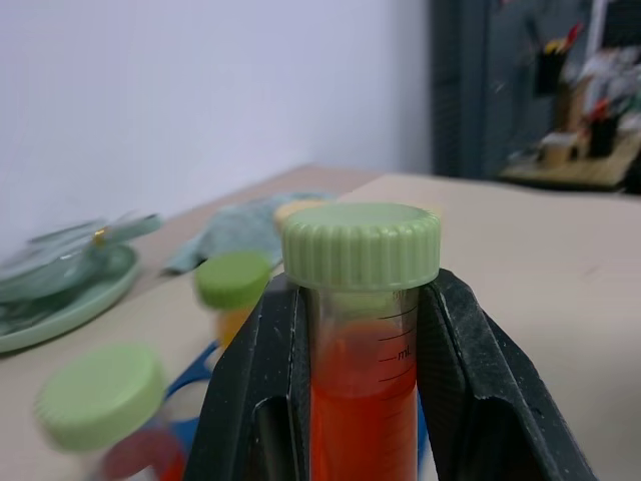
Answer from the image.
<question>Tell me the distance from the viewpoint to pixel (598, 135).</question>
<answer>It's 112.6 cm away.</answer>
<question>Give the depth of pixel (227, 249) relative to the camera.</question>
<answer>Depth: 43.6 cm.</answer>
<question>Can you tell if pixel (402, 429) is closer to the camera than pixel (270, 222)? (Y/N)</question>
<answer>Y</answer>
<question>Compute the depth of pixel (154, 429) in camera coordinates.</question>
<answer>Maybe 12.8 cm.</answer>
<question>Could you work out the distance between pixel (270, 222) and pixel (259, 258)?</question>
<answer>It comes to 28.6 cm.</answer>
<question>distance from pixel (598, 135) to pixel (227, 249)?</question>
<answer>I get 118.2 cm.</answer>
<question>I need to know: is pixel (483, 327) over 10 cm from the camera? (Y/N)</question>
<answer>N</answer>
